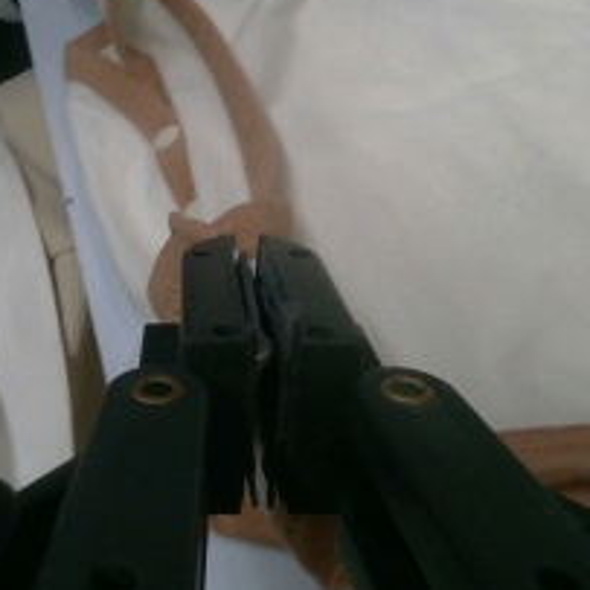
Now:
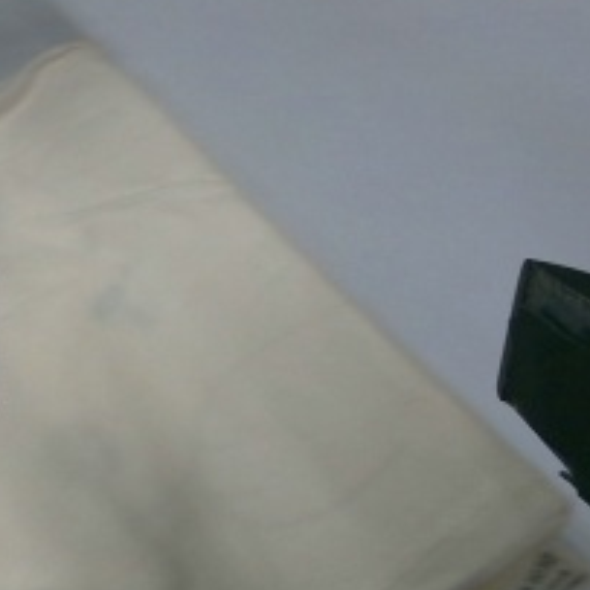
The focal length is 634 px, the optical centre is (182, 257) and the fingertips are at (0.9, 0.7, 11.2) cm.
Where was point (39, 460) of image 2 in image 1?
out of view
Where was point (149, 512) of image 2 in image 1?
out of view
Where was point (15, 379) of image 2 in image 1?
[543, 143]
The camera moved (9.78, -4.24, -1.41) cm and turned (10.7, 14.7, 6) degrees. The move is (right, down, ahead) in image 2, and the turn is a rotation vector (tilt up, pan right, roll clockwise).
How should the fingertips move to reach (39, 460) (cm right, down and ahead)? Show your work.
Match in image 1: out of view, so can't triangulate
Estimated depth ≈ 17.9 cm
Right of the camera = (x − centre x) × depth / focal length = (39 − 182) × 17.9 / 634 = -4.0 cm
Down from the camera = (y − centre y) × depth / focal length = (460 − 257) × 17.9 / 634 = 5.7 cm
From the fingertips = (right, down, depth) − fingertips = (-4.0, 5.7, 17.9) − (0.9, 0.7, 11.2) = (-4.9, 5.0, 6.7) cm
Is that point where the fingertips would close? no
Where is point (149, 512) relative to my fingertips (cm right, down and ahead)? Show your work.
Match in image 1: out of view, so can't triangulate
Estimated depth ≈ 16.8 cm
Right of the camera = (x − centre x) × depth / focal length = (149 − 182) × 16.8 / 634 = -0.9 cm
Down from the camera = (y − centre y) × depth / focal length = (512 − 257) × 16.8 / 634 = 6.8 cm
From the fingertips = (right, down, depth) − fingertips = (-0.9, 6.8, 16.8) − (0.9, 0.7, 11.2) = (-1.8, 6.1, 5.6) cm
Is that point where the fingertips would close? no
